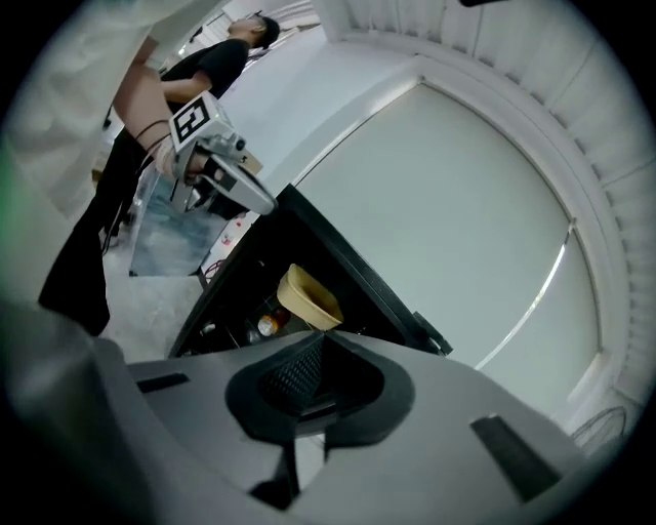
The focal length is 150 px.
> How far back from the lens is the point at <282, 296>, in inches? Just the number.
11.6
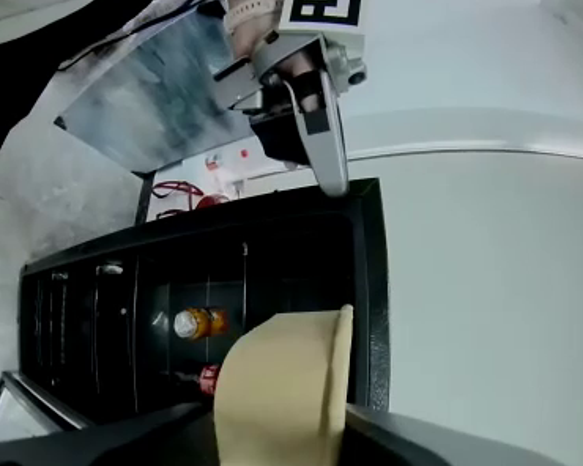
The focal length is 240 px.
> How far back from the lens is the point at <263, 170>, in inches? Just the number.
42.1
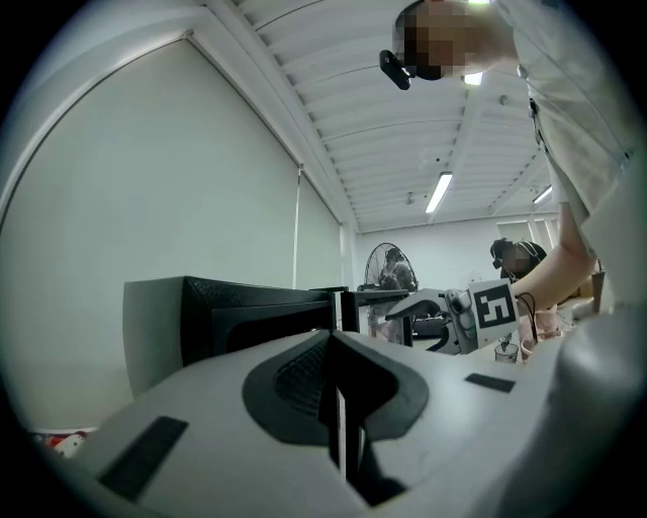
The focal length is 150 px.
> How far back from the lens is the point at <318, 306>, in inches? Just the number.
11.6
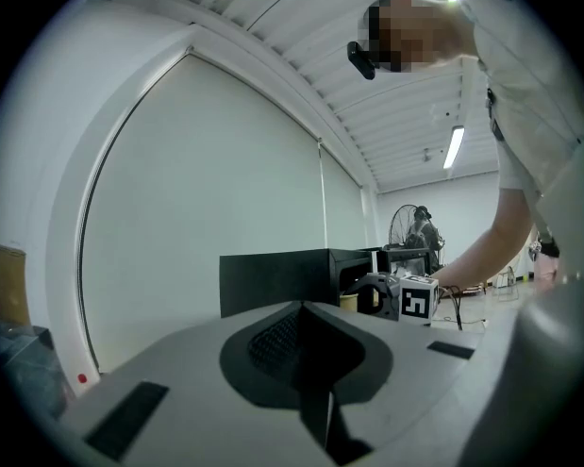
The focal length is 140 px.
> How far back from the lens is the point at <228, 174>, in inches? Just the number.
31.5
